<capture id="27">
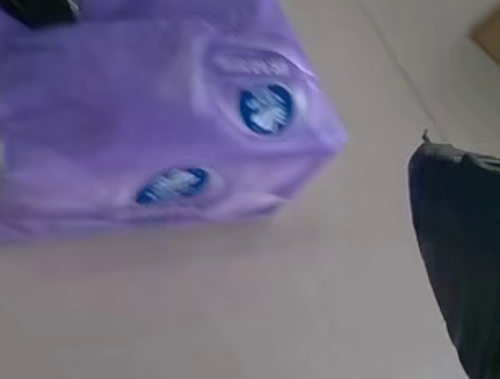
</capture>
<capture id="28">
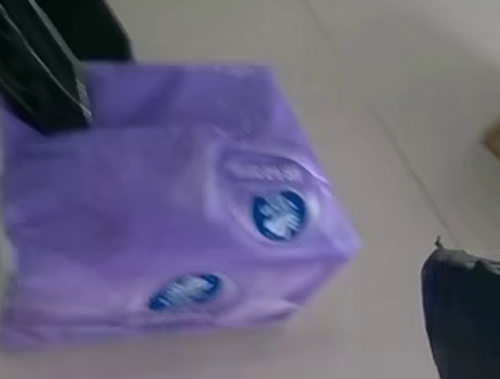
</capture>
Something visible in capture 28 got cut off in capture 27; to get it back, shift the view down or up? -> up
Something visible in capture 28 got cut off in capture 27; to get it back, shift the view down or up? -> up
